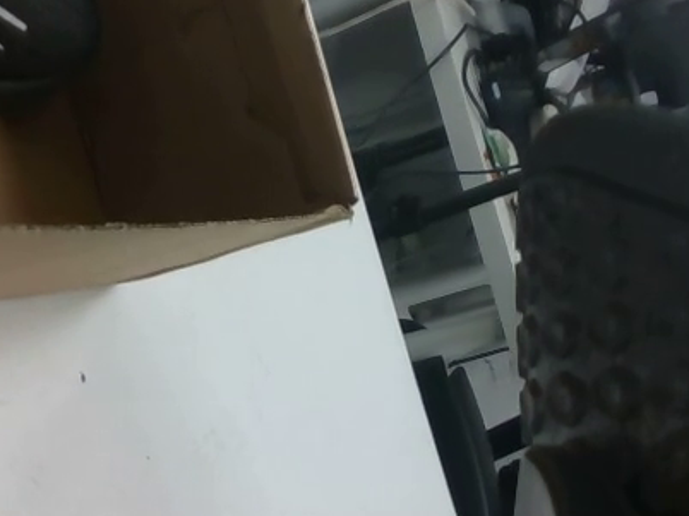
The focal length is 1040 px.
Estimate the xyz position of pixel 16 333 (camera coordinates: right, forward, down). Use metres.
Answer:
(-0.134, 0.417, 0.031)

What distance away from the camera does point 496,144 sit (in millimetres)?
1373

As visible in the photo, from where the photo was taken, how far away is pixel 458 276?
8.263 ft

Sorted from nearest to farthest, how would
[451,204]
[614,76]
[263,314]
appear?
[263,314] → [451,204] → [614,76]

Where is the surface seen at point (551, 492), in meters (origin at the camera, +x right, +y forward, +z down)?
(0.019, 0.099, 0.022)

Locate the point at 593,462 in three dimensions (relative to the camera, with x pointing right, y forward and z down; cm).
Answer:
(2.5, 10.8, 2.1)

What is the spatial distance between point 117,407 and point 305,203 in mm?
126

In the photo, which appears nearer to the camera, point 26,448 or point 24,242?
point 24,242

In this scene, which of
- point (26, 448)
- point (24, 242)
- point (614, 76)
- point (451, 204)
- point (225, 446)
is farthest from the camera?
point (614, 76)

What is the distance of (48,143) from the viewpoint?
47.1cm

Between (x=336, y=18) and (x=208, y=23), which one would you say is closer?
(x=208, y=23)

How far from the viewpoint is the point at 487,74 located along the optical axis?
4.761ft

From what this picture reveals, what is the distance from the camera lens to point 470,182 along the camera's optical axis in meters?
1.312

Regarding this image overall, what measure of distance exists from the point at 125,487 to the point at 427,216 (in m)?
0.686

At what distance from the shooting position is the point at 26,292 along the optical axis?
0.408 metres

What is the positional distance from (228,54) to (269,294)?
21.0 centimetres

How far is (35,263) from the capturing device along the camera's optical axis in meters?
0.317

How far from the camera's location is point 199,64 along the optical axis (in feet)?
1.529

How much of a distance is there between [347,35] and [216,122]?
1018 mm

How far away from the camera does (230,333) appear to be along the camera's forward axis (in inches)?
22.79

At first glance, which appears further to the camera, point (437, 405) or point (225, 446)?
point (437, 405)

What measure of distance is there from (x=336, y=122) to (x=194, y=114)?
0.068 metres

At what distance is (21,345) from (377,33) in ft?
3.684
